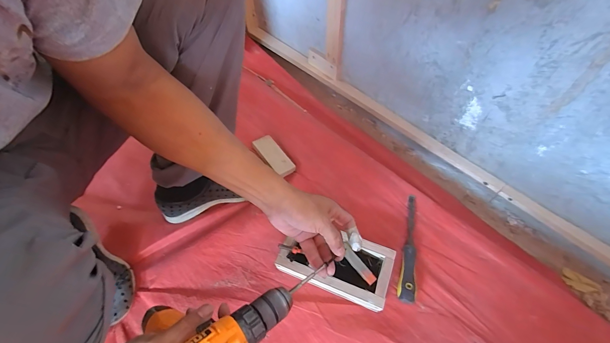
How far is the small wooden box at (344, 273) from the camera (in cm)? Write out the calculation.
Edges: (279, 251), (386, 297)
Real size across the view ≈ 23.0 cm
Apparent size = √((386 - 279)² + (297 - 251)²) = 116 px
Focal length ≈ 290 px
Depth = focal length × real size / apparent size = 290 × 23.0 / 116 = 57.5 cm
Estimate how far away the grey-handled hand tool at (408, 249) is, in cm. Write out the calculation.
Edges: (409, 195), (406, 302)
Real size across the view ≈ 22.4 cm
Apparent size = √((409 - 406)² + (302 - 195)²) = 107 px
Depth = focal length × real size / apparent size = 290 × 22.4 / 107 = 60.7 cm
